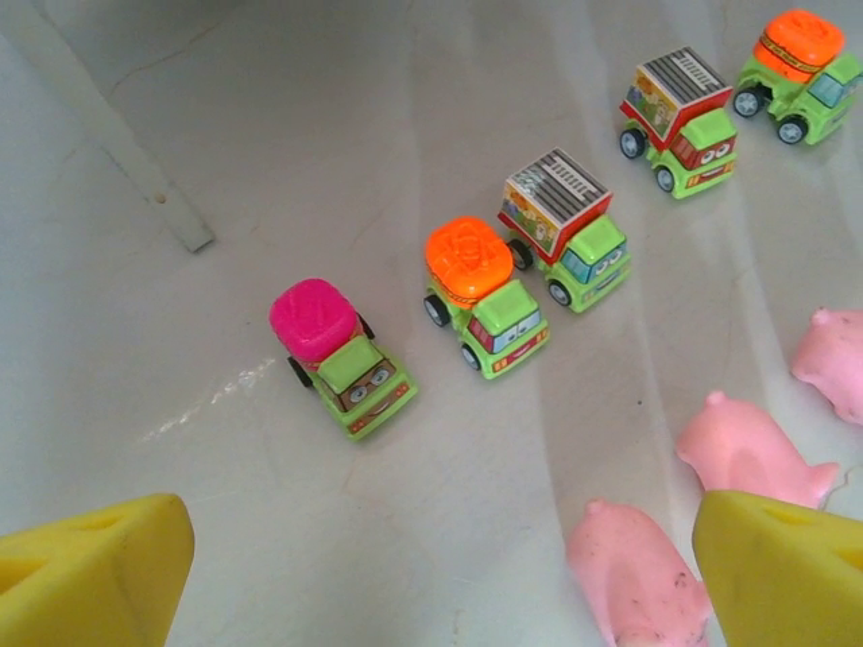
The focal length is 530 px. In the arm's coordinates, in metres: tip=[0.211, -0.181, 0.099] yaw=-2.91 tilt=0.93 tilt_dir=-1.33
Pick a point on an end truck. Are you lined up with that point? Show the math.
End truck: at (796, 54)
Going straight down, the gripper lands at: (447, 556)
Gap right in the image ≈ 0.149 m
Gap up in the image ≈ 0.186 m
Image right, in the arm's axes = (cos(yaw), sin(yaw)) = (cos(-2.91), sin(-2.91)) = (-0.973, -0.230)
Image up, in the arm's axes = (-sin(yaw), cos(yaw)) = (0.230, -0.973)
Move = gap right × image right + gap up × image up = 0.149 × (-0.973, -0.230) + 0.186 × (0.230, -0.973) = (-0.102, -0.215) m
New position = tip + move = (0.211, -0.181) + (-0.102, -0.215) = (0.109, -0.396) m
Length of the move = √((-0.102)² + (-0.215)²) = 0.238 m
Lined up (within 0.02 m)? 0.238 ≥ 0.02, so no
